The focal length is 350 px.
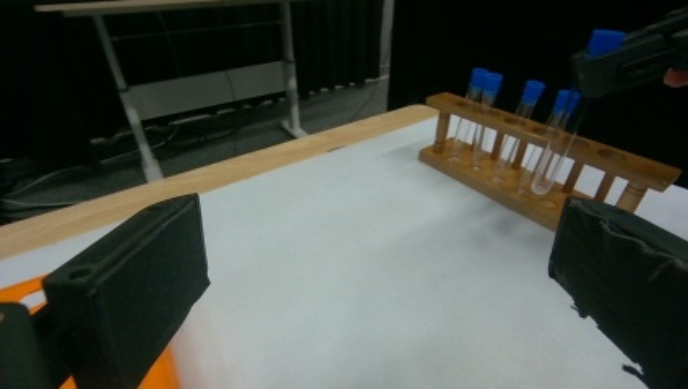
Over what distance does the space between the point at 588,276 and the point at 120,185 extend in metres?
1.808

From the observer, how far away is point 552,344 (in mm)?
248

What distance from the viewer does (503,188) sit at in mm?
385

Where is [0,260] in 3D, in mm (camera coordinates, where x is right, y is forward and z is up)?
(-310, 317, -59)

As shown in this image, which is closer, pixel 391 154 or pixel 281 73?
pixel 391 154

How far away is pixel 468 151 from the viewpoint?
0.456 meters

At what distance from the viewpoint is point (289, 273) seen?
305 mm

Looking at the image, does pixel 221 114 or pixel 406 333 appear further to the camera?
pixel 221 114

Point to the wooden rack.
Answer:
(554, 172)

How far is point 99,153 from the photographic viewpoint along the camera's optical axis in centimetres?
179.2

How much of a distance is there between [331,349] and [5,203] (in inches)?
71.41

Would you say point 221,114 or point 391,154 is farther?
point 221,114

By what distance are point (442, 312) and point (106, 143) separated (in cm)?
213.3

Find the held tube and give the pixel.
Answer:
(559, 146)

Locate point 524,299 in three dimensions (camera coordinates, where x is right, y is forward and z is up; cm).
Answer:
(14.5, 28.1, -8.3)

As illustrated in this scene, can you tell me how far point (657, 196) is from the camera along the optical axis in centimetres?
39.5

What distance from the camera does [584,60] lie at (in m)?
0.211

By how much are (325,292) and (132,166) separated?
1.738m

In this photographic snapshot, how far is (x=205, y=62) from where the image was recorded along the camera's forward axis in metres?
1.807
